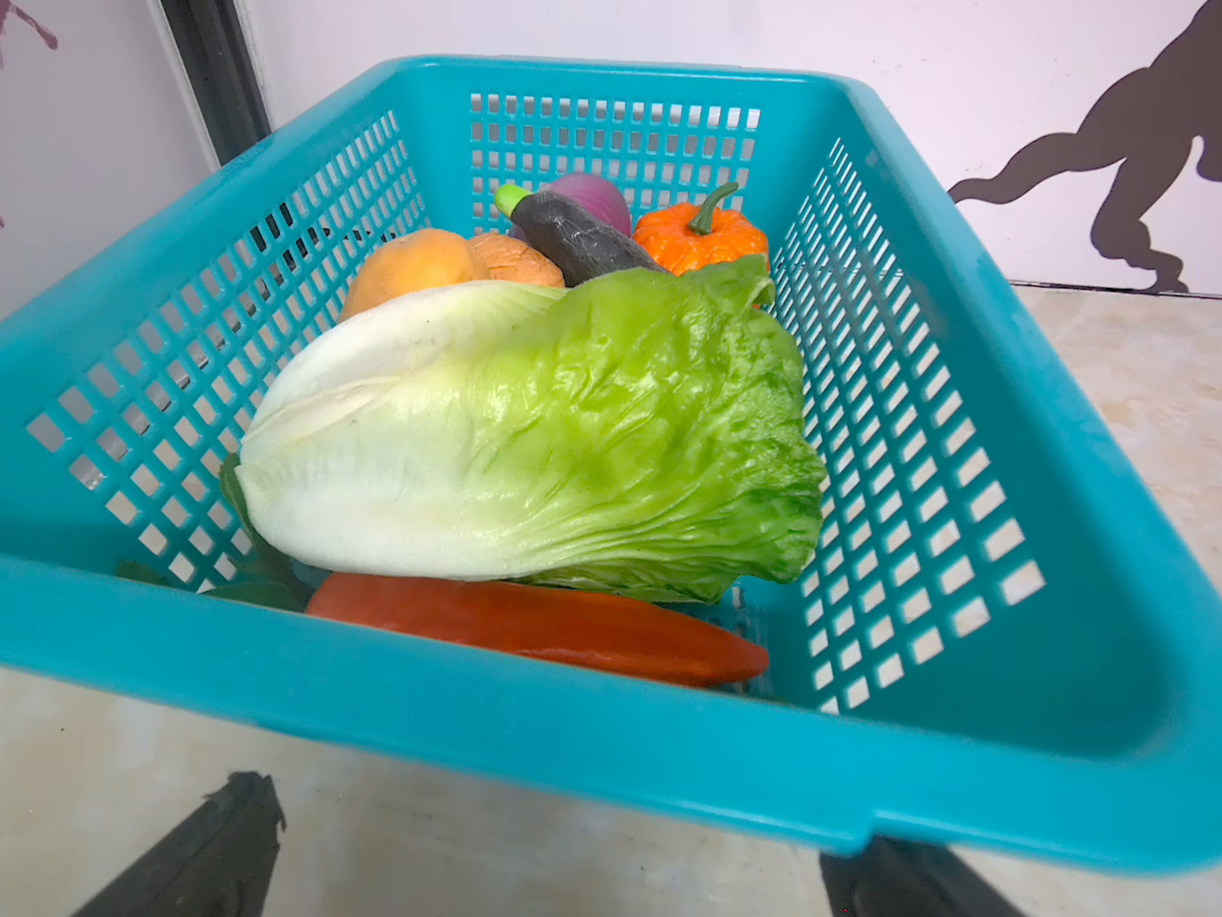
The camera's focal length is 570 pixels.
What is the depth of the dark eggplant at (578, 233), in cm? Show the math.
Physical size ≈ 2.8 cm
Edge pixels: (557, 265), (591, 214)
Size in the image = sqrt((591 - 557)^2 + (265 - 214)^2) = 61 px
Depth = focal length * physical size / size in the image = 570 * 2.8 / 61 = 26.2 cm
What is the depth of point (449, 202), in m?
0.354
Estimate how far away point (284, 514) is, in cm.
16.9
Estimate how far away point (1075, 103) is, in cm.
33.9
